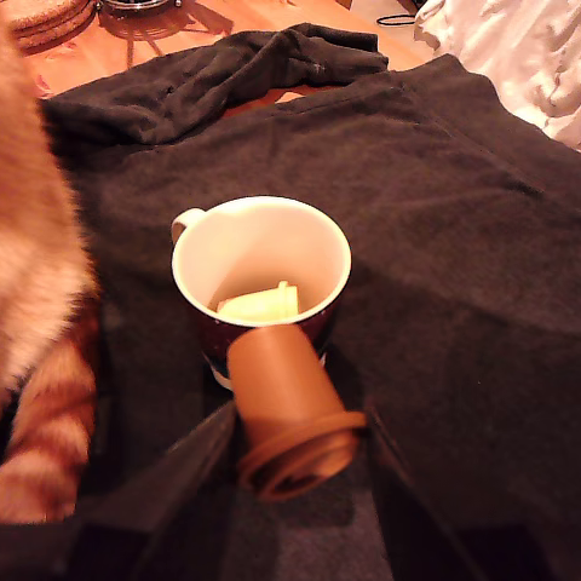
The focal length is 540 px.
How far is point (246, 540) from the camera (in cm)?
24.5
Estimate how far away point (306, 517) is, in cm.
25.1
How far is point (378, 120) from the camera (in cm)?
44.2
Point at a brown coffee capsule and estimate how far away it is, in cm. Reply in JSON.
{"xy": [300, 429], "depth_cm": 11.0}
